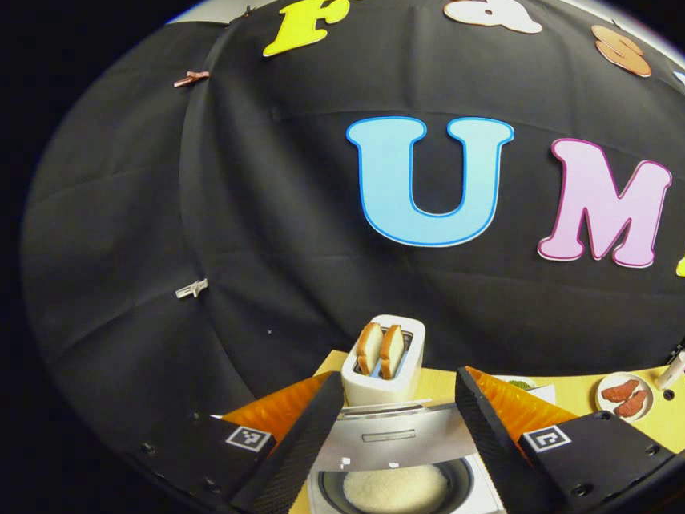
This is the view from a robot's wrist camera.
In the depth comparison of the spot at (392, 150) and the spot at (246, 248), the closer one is the spot at (392, 150).
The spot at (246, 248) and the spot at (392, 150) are 45.3 cm apart.
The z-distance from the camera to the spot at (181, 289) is 61.2 cm.
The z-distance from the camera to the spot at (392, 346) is 44.0 cm.
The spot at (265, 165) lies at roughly 55.6 cm from the camera.
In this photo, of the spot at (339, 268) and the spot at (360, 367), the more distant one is the spot at (339, 268).
